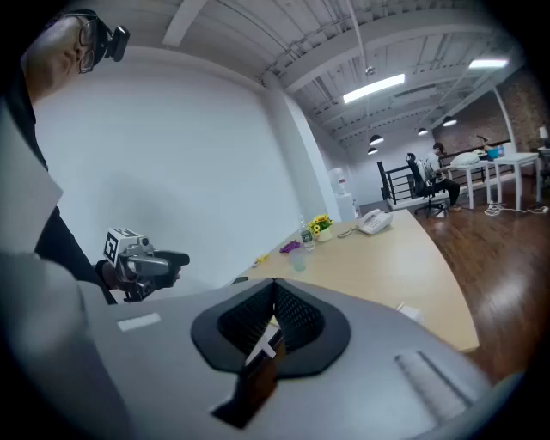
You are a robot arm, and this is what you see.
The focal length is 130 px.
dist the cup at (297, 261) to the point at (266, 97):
2.03 m.
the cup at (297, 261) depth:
0.61 m.
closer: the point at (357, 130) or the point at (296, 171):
The point at (296, 171).
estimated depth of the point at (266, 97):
1.41 m.
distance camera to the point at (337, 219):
1.73 m.
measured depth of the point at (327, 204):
1.54 m.
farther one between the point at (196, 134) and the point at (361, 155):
The point at (361, 155).
